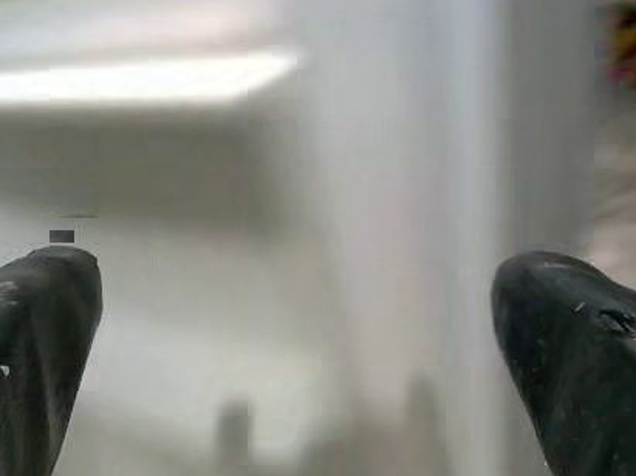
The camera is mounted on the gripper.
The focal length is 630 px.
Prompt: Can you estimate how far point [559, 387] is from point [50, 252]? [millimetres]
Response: 72 millimetres

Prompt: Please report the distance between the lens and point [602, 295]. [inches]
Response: 3.3 inches

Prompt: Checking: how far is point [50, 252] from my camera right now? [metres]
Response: 0.087 metres

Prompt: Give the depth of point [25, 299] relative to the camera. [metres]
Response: 0.071 metres

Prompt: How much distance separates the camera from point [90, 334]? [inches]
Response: 3.8 inches

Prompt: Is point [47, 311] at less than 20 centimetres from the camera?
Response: yes

